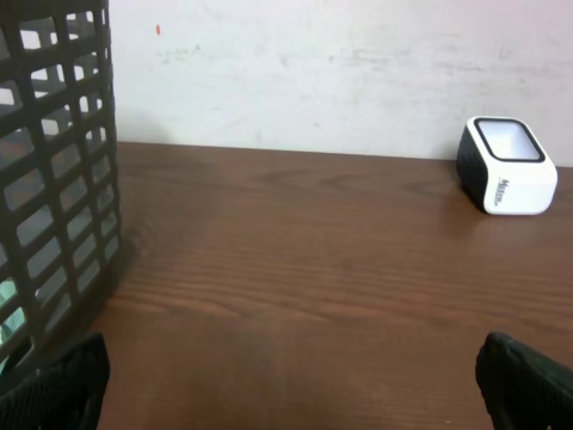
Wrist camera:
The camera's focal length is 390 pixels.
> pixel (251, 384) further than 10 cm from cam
yes
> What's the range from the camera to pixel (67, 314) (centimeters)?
27 cm
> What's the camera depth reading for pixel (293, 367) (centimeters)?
28 cm
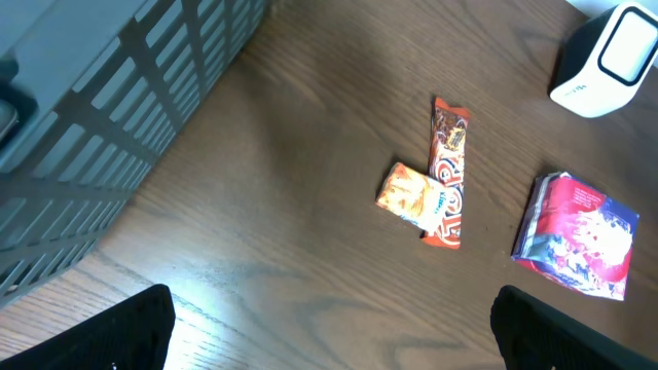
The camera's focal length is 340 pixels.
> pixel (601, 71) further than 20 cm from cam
yes
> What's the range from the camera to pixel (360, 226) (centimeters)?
39 cm
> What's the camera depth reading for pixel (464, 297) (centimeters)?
41 cm
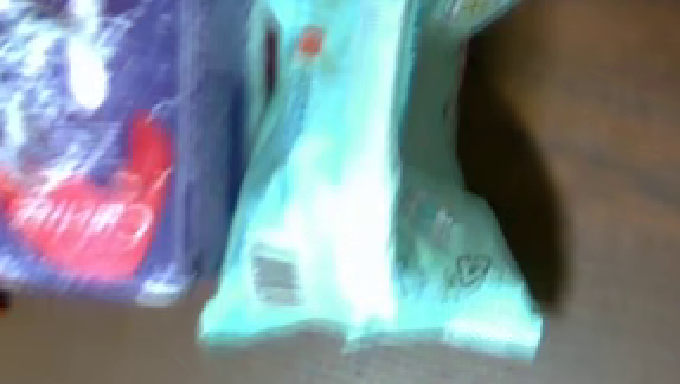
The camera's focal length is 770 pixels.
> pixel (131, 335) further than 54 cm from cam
no
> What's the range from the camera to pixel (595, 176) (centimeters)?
20 cm
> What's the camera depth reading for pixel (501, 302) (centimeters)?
18 cm
